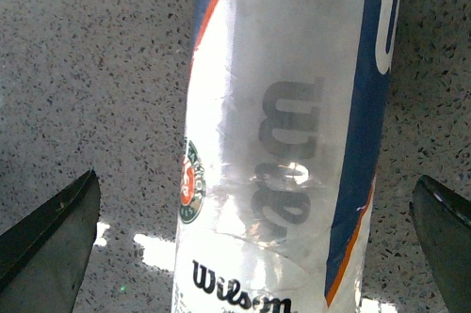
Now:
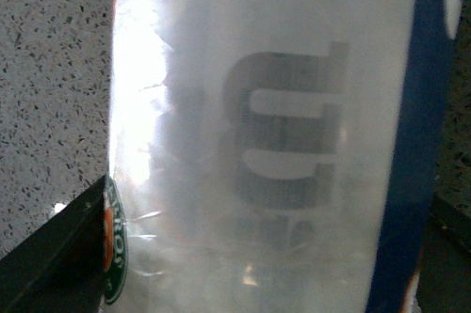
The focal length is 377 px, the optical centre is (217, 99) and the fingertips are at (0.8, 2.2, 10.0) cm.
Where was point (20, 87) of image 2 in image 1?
[100, 98]
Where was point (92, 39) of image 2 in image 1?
[160, 64]
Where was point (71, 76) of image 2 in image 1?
[142, 91]
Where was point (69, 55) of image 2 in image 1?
[141, 75]
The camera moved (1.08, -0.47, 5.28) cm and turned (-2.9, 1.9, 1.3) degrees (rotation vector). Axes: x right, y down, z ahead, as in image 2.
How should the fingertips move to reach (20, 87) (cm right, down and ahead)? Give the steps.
Match in image 1: (100, 98)
Lens distortion: small
Without the rotation = (100, 98) rotated by (2.9, -1.9, -1.3) degrees = (86, 82)
Disparity in x = 86 - 20 = 66 px
Pixels from centre = 86 - 217 = -131 px
Depth = (focal length * move right - pixels from centre * move ahead) / disparity = (377 * 1.08 - (-131) * 5.28) / 66 = (407.16 - (-691.68)) / 66 = 1098.84 / 66 = 16.6 cm
Right of the camera = (x - centre x) * depth / focal length = (20 - 217) * 16.6 / 377 = -8.7 cm
Down from the camera = (y - centre y) * depth / focal length = (87 - 99) * 16.6 / 377 = -0.5 cm
From the fingertips = (right, down, depth) - fingertips = (-8.7, -0.5, 16.6) - (0.8, 2.2, 10.0) = (-9.5, -2.7, 6.6) cm
Is that point where the fingertips would close? no
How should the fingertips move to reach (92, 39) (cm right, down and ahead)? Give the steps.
Match in image 1: (160, 64)
Lens distortion: small
Without the rotation = (160, 64) rotated by (2.9, -1.9, -1.3) degrees = (146, 46)
Disparity in x = 146 - 92 = 54 px
Pixels from centre = 146 - 217 = -71 px
Depth = (focal length * move right - pixels from centre * move ahead) / disparity = (377 * 1.08 - (-71) * 5.28) / 54 = (407.16 - (-374.88)) / 54 = 782.04 / 54 = 14.5 cm
Right of the camera = (x - centre x) * depth / focal length = (92 - 217) * 14.5 / 377 = -4.8 cm
Down from the camera = (y - centre y) * depth / focal length = (39 - 99) * 14.5 / 377 = -2.3 cm
From the fingertips = (right, down, depth) - fingertips = (-4.8, -2.3, 14.5) - (0.8, 2.2, 10.0) = (-5.6, -4.5, 4.5) cm
Is that point where the fingertips would close? no
